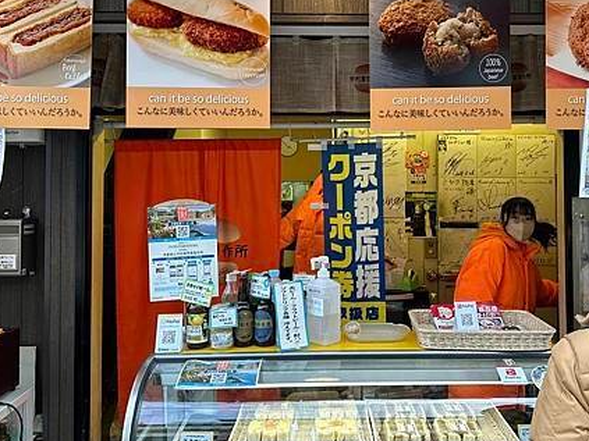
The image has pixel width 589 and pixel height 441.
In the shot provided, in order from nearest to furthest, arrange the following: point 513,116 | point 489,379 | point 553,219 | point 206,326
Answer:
point 489,379 → point 206,326 → point 513,116 → point 553,219

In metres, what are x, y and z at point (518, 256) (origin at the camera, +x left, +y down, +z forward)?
(-1.43, 0.23, 4.43)

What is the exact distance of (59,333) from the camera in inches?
155

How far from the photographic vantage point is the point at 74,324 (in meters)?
3.96

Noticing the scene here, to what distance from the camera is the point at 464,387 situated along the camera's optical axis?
265cm

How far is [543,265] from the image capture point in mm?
6982

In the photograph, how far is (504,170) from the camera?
23.4ft

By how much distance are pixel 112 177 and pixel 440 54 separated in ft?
7.90

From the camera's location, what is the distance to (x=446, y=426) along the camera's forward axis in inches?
102

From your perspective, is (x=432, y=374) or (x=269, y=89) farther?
(x=269, y=89)

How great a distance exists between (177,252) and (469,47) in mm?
1765

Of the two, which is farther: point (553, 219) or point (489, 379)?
point (553, 219)

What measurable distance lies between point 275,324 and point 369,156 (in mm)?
1998

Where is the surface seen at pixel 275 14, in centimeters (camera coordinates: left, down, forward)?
(10, -104, 351)

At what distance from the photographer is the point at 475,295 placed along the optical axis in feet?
14.0

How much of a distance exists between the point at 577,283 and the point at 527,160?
391cm

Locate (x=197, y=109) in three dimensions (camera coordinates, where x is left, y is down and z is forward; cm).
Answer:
(47, -54, 344)

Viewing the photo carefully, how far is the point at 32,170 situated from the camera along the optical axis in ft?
13.9

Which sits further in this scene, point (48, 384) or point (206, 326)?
point (48, 384)

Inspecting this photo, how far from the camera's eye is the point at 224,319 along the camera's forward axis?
3.19m

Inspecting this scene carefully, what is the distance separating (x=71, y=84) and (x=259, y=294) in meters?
1.38

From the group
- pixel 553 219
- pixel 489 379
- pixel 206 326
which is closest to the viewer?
pixel 489 379

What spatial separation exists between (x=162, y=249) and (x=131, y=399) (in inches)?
43.2
